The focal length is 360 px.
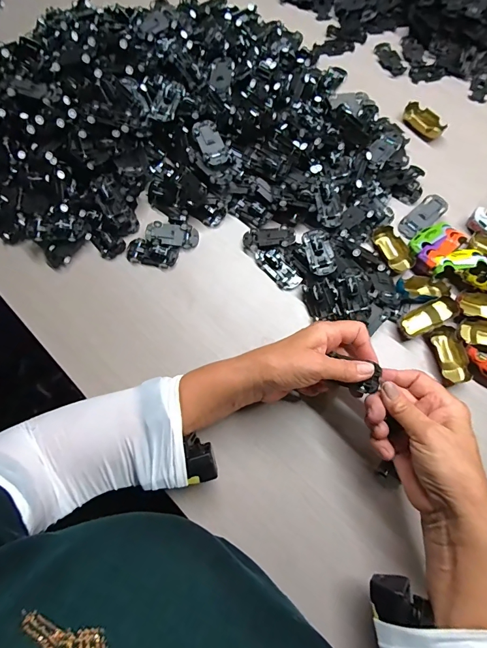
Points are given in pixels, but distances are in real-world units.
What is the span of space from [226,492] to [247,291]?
0.741ft

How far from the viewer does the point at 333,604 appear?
33.9 centimetres

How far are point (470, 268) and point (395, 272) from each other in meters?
0.08

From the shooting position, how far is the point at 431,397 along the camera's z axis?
12.71 inches

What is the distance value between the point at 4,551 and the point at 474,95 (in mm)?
752

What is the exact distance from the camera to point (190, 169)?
0.47 m

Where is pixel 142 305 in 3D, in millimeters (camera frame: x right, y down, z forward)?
(-124, -23, 445)

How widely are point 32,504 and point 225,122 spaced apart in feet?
1.53

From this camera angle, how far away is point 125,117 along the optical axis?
0.44 m

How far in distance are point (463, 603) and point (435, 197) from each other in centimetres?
42.5

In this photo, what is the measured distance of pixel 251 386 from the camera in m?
0.34

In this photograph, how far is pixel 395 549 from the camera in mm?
348

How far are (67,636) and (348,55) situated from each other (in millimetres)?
739

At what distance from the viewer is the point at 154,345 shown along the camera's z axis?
1.412 feet

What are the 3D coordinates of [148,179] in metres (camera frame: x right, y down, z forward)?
(-0.126, -0.192, 0.482)

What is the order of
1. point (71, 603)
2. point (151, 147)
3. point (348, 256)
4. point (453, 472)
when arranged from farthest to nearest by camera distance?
point (151, 147) → point (348, 256) → point (453, 472) → point (71, 603)

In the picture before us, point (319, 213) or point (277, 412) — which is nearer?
point (277, 412)

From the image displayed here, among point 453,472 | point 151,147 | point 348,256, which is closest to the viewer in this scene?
point 453,472

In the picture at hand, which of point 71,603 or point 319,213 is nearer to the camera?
point 71,603

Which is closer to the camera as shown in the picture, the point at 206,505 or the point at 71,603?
the point at 71,603

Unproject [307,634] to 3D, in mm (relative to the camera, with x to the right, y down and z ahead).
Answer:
(43, 209, 243)

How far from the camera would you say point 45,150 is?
17.42 inches

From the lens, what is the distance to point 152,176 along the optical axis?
1.592 feet
